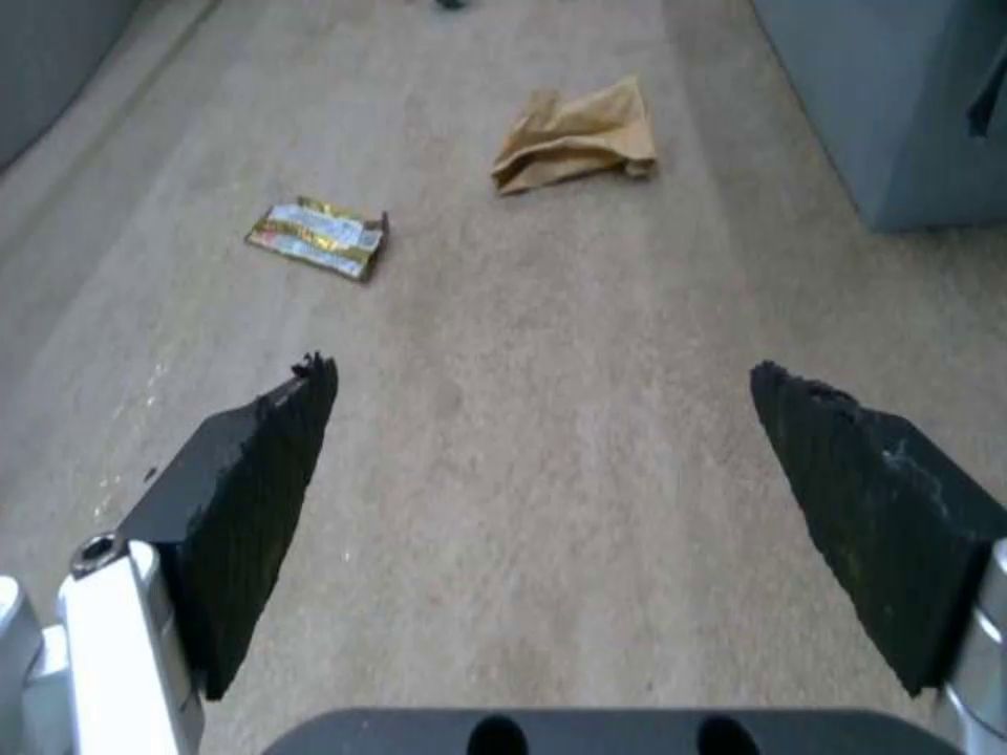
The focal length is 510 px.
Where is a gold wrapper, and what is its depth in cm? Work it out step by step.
Pixel: (318, 238)
Endpoints: (307, 262), (327, 203)
Size in the image = sqrt((327 - 307)^2 + (262 - 203)^2) = 62 px
Actual size ≈ 7.6 cm
Distance from the camera = focal length * actual size / size in the image = 510 * 7.6 / 62 = 62.5 cm
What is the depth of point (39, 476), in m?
0.48
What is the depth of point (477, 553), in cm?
37.1
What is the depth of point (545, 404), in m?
0.43
